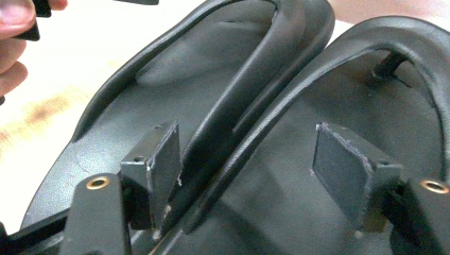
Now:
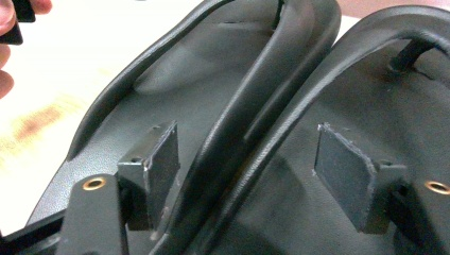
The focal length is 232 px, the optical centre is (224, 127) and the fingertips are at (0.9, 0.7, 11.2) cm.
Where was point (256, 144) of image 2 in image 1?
[242, 137]
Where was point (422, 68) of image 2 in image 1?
[403, 76]
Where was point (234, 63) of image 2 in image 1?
[230, 61]
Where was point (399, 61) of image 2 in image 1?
[382, 68]
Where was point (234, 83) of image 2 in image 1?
[229, 80]
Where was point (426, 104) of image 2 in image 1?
[402, 110]
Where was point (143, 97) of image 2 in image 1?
[144, 88]
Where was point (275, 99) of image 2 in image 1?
[264, 96]
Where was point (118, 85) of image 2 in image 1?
[121, 77]
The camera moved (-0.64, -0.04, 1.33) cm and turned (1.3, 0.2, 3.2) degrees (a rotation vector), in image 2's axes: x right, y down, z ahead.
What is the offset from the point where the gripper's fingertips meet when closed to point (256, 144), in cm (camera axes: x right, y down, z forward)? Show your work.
Match in image 1: (242, 137)
Lens distortion: small
Corrected for the turn = (242, 137) rotated by (-1.3, -0.2, -3.2) degrees = (242, 141)
Disparity in x = 242 - 256 = -14 px
Pixels from centre = 242 - 224 = 18 px
Depth = (focal length · move right - pixels from centre · move ahead) / disparity = (232 · (-0.64) - 18 · 1.33) / (-14) = (-148.48 - 23.94) / (-14) = -172.42 / (-14) = 12.3 cm
Right of the camera = (x - centre x) · depth / focal length = (256 - 224) · 12.3 / 232 = 1.7 cm
Down from the camera = (y - centre y) · depth / focal length = (144 - 127) · 12.3 / 232 = 0.9 cm
From the fingertips = (right, down, depth) - fingertips = (1.7, 0.9, 12.3) - (0.9, 0.7, 11.2) = (0.8, 0.2, 1.1) cm
If I closed now, would that point be between the fingertips? maybe
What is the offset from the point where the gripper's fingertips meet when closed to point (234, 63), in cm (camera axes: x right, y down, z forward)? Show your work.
Match in image 1: (230, 61)
Lens distortion: small
Corrected for the turn = (230, 61) rotated by (-1.3, -0.2, -3.2) degrees = (226, 66)
Disparity in x = 226 - 234 = -8 px, too small to triangulate
Depth by eye ≈ 19.1 cm
Right of the camera = (x - centre x) · depth / focal length = (234 - 224) · 19.1 / 232 = 0.8 cm
Down from the camera = (y - centre y) · depth / focal length = (63 - 127) · 19.1 / 232 = -5.3 cm
From the fingertips = (right, down, depth) - fingertips = (0.8, -5.3, 19.1) - (0.9, 0.7, 11.2) = (-0.1, -6.0, 7.9) cm
If I closed now, would that point be between the fingertips? no
